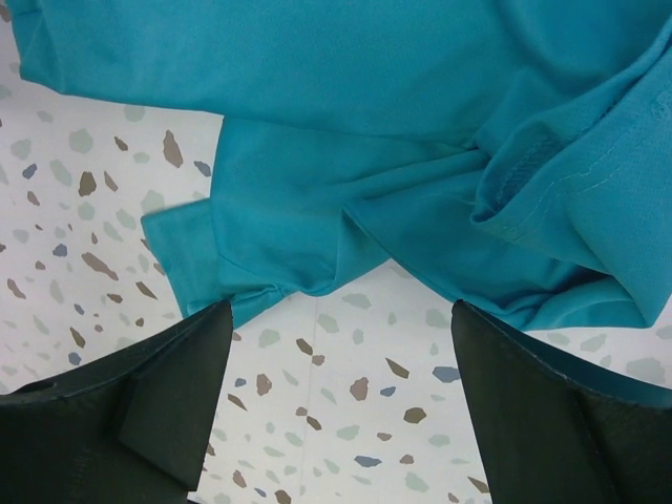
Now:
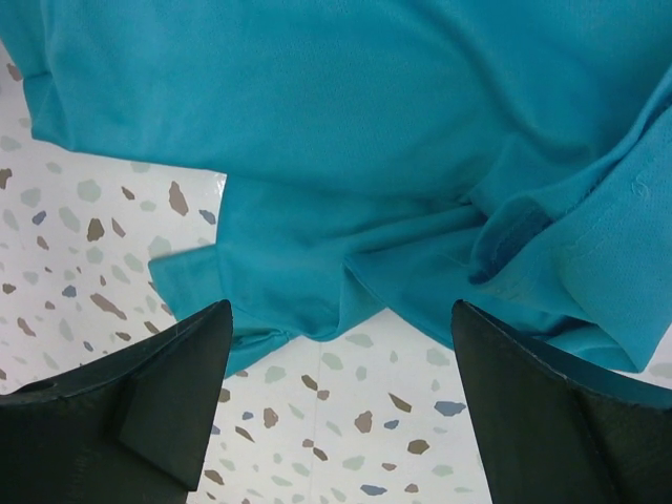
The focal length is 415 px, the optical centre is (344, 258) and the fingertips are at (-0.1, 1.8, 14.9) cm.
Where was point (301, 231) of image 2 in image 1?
[299, 179]
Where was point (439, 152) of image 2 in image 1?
[445, 88]
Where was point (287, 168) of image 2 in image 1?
[285, 105]
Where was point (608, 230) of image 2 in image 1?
[624, 156]
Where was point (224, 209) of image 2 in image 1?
[219, 157]
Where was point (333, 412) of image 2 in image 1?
[328, 378]
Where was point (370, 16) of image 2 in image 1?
out of view
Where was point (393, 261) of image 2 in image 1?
[395, 206]
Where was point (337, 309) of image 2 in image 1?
[334, 262]
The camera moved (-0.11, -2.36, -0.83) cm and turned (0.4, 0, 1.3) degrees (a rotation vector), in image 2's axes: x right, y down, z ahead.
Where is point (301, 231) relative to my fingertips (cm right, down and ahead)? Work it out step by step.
Same point in image 1: (299, 179)
Lens distortion: small
Corrected for the turn = (299, 179) rotated by (-0.4, 0, -1.3) degrees = (297, 183)
Disparity in y = 183 - 231 = -48 px
Pixels from centre = 183 - 258 = -75 px
Depth = (focal length * move down - pixels from centre * move ahead) / disparity = (415 * (-2.36) - (-75) * (-0.83)) / (-48) = (-979.4 - 62.25) / (-48) = -1041.65 / (-48) = 21.7 cm
Right of the camera = (x - centre x) * depth / focal length = (301 - 344) * 21.7 / 415 = -2.2 cm
Down from the camera = (y - centre y) * depth / focal length = (231 - 258) * 21.7 / 415 = -1.4 cm
From the fingertips = (right, down, depth) - fingertips = (-2.2, -1.4, 21.7) - (-0.1, 1.8, 14.9) = (-2.1, -3.2, 6.8) cm
Between the fingers? no
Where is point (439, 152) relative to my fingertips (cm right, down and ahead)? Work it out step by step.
Same point in image 1: (445, 88)
Lens distortion: small
Corrected for the turn = (445, 88) rotated by (-0.4, 0, -1.3) degrees = (441, 89)
Disparity in y = 89 - 152 = -63 px
Pixels from centre = 89 - 258 = -169 px
Depth = (focal length * move down - pixels from centre * move ahead) / disparity = (415 * (-2.36) - (-169) * (-0.83)) / (-63) = (-979.4 - 140.27) / (-63) = -1119.67 / (-63) = 17.8 cm
Right of the camera = (x - centre x) * depth / focal length = (439 - 344) * 17.8 / 415 = 4.1 cm
Down from the camera = (y - centre y) * depth / focal length = (152 - 258) * 17.8 / 415 = -4.5 cm
From the fingertips = (right, down, depth) - fingertips = (4.1, -4.5, 17.8) - (-0.1, 1.8, 14.9) = (4.2, -6.3, 2.9) cm
Between the fingers? no
